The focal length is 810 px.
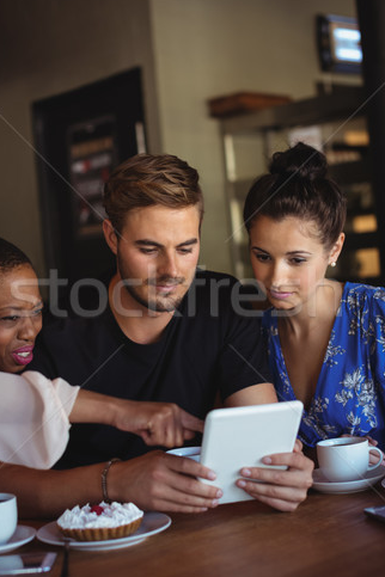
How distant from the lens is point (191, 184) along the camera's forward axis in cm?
193

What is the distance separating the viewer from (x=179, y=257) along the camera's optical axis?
6.17 ft

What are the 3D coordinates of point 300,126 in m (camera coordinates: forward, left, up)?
(4.94, -0.66, 0.99)

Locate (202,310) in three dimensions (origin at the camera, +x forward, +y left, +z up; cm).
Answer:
(202, -3, -5)

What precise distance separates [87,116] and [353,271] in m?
1.89

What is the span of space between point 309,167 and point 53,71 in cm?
345

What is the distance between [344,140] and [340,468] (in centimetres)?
368

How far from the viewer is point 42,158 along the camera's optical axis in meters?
5.32

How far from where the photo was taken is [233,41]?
16.4ft

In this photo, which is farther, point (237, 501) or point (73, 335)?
point (73, 335)

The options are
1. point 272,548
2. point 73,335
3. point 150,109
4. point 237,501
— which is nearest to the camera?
point 272,548

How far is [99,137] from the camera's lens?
4.97 meters

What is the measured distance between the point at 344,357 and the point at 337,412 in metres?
0.14

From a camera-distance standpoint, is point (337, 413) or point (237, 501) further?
point (337, 413)

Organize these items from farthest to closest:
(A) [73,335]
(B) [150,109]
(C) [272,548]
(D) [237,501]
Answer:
(B) [150,109]
(A) [73,335]
(D) [237,501]
(C) [272,548]

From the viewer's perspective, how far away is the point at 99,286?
6.75ft

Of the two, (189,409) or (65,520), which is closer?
(65,520)

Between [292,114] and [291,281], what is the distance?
3.00 metres

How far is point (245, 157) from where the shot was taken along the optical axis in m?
5.01

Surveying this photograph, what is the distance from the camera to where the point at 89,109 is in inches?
197

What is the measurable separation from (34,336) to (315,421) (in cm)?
75

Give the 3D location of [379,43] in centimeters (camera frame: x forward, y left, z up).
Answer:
(373, -86, 113)

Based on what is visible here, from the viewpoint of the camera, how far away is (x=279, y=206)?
2.06 metres
